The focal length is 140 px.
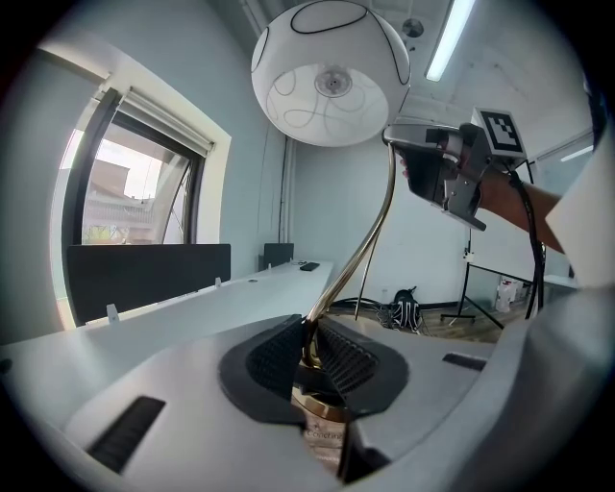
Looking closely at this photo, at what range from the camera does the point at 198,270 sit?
23.95 inches

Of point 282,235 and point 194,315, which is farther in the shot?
point 282,235

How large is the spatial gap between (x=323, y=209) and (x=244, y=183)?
4.024 ft

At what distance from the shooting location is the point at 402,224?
191.8 cm

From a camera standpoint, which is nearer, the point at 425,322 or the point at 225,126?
the point at 225,126

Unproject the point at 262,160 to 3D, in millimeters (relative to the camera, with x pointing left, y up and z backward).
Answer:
(451, 846, -1296)

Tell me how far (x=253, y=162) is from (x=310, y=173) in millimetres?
1115

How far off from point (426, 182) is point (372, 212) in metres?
1.96

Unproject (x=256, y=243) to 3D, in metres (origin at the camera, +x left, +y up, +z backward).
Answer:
(0.482, 0.016, -1.301)

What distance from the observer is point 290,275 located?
1.16 m

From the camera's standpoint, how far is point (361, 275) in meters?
2.00

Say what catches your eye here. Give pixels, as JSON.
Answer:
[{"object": "shade", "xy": [331, 72]}]

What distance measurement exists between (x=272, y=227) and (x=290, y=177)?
2.603 feet

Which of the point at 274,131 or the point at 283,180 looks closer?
the point at 274,131

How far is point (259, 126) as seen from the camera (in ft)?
3.73

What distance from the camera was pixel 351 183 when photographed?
6.495 ft

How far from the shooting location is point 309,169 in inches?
80.79

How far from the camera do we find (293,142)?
6.210 ft
